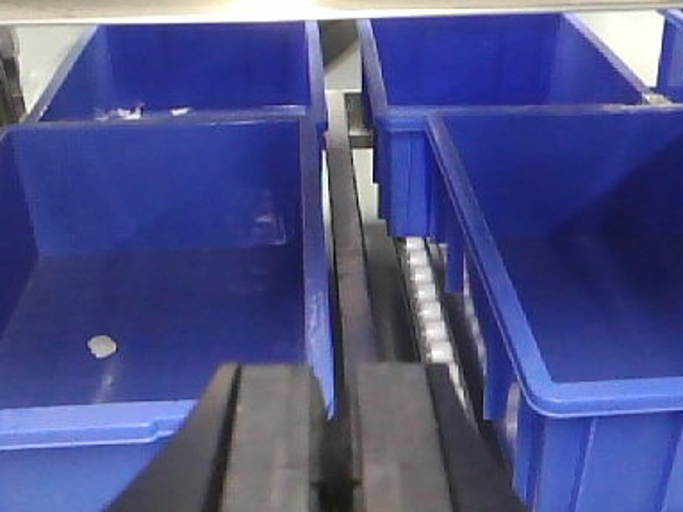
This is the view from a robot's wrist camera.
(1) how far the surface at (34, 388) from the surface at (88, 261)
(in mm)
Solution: Approximately 205 millimeters
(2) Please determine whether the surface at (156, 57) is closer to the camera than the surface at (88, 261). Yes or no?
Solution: No
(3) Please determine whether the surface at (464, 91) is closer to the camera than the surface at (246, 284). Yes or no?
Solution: No
